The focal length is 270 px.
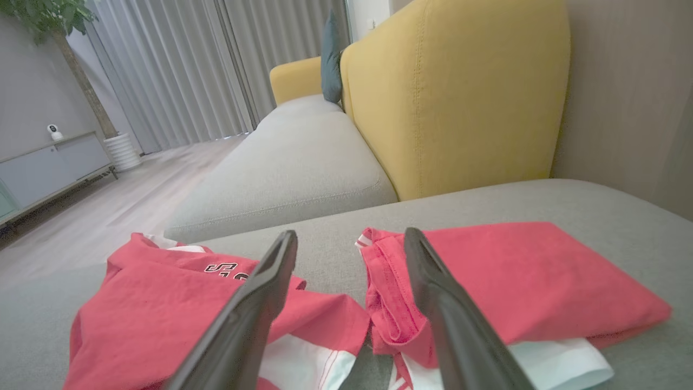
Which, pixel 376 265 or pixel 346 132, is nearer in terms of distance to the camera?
pixel 376 265

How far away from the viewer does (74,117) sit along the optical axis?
8.492 feet

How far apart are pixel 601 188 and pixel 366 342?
1.411ft

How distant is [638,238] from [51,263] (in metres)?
2.112

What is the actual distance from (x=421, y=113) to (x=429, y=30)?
12.7 centimetres

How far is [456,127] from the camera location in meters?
0.479

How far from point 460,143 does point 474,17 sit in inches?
7.76

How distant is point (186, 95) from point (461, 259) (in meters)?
4.082

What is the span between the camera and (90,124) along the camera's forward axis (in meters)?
2.761

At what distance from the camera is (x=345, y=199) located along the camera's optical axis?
1.945 ft

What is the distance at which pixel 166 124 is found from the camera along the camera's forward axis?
3.464 metres

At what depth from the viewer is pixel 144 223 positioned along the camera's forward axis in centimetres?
151.1

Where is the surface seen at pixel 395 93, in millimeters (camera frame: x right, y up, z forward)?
(94, 241, 519)

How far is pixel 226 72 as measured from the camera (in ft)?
10.641

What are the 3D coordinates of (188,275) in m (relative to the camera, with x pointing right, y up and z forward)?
(-0.128, -0.047, 0.213)

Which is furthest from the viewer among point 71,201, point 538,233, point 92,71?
point 92,71

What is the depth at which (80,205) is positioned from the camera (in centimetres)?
209.9

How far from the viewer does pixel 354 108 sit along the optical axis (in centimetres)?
126.1

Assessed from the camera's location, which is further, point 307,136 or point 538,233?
point 307,136

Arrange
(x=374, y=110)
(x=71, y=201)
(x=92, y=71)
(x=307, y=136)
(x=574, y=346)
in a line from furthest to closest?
(x=92, y=71)
(x=71, y=201)
(x=307, y=136)
(x=374, y=110)
(x=574, y=346)

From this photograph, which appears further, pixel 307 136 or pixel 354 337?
pixel 307 136

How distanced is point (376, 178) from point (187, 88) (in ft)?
12.166

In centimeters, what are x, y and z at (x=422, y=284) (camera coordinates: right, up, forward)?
(2.3, -2.1, 8.3)
